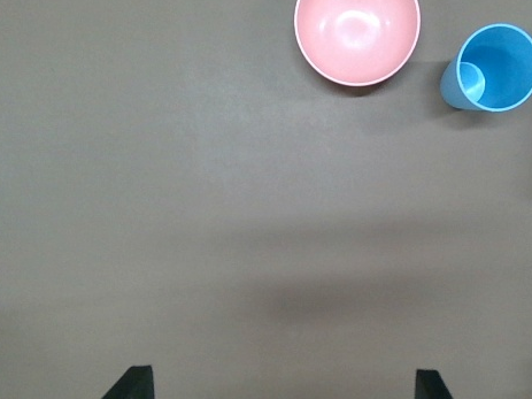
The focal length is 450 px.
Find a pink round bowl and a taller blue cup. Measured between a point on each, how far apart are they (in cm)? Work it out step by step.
Pink round bowl: pixel (356, 13), depth ≈ 50.7 cm
Taller blue cup: pixel (492, 76), depth ≈ 51.2 cm
Offset in the image plane ≈ 17.2 cm
Depth offset = 51.2 - 50.7 = 0.5 cm
Straight-line distance = sqrt(offset in the image plane^2 + depth offset^2) = sqrt(17.2^2 + 0.5^2) = 17.2 cm
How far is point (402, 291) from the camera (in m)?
0.57
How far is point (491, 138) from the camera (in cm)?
54.5
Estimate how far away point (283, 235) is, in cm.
55.6
